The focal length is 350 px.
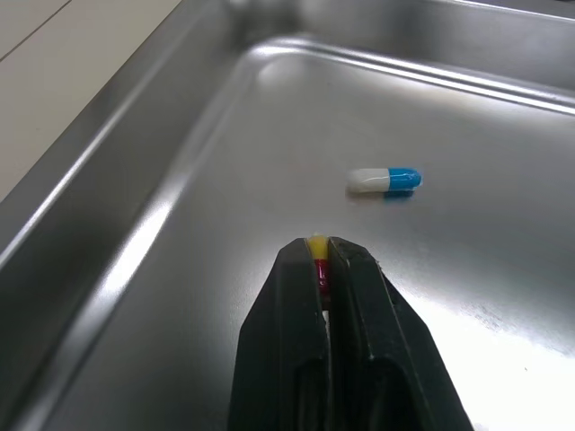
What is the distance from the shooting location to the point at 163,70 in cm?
11.9

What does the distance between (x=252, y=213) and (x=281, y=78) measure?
66 millimetres

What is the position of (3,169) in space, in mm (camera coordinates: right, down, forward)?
(-106, -18, 129)

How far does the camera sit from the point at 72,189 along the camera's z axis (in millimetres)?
96

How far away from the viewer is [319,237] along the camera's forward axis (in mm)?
110

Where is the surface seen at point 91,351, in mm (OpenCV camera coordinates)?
(-54, 37, 95)

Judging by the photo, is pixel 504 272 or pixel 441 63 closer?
pixel 504 272

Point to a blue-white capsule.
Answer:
(384,180)

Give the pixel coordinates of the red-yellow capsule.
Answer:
(316, 244)

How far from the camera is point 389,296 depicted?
0.068 metres

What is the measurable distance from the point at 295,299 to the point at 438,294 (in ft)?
0.177

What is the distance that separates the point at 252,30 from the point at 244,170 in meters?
0.064

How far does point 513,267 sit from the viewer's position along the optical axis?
0.343ft

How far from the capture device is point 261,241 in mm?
111

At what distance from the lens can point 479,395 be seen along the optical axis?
0.088 m

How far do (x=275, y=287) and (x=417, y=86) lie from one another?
112 mm

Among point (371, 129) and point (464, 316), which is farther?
point (371, 129)

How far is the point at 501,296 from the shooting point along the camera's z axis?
100mm

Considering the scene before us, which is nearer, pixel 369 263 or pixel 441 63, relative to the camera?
pixel 369 263
